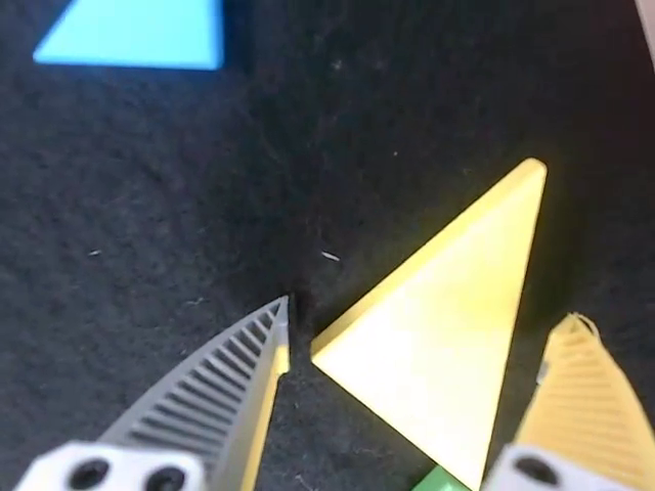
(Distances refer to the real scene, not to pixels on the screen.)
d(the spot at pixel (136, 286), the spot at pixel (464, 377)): 8 cm
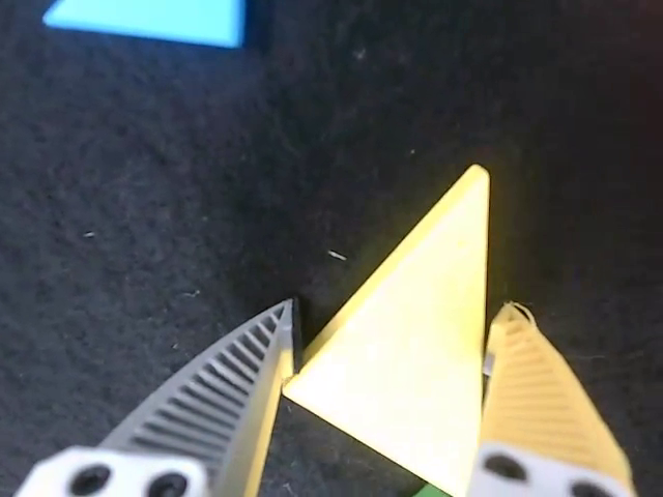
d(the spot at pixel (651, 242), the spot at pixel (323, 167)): 7 cm
